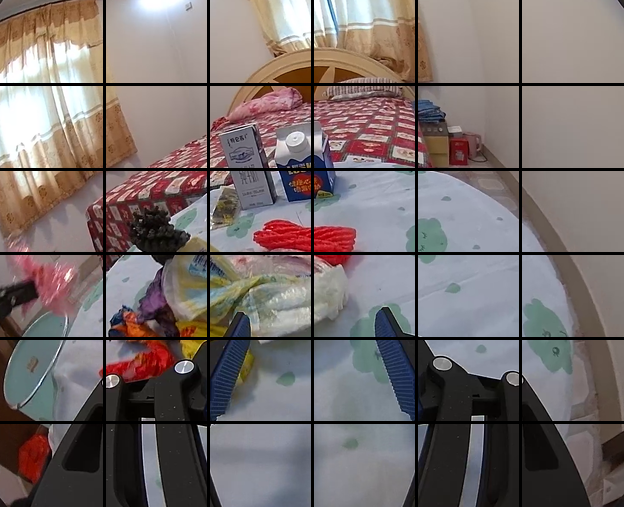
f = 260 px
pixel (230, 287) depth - 18.8 centimeters.
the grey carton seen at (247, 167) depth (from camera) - 38.4 centimeters.
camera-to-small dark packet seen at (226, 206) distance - 41.0 centimeters.
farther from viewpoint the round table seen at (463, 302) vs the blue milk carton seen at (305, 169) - The blue milk carton.
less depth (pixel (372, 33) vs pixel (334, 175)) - Pixel (334, 175).
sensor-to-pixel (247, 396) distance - 16.3 centimeters.
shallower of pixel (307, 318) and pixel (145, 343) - Pixel (307, 318).
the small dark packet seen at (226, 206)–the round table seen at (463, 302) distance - 36.4 centimeters.
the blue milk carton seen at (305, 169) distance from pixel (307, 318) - 26.2 centimeters.
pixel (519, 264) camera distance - 19.0 centimeters.
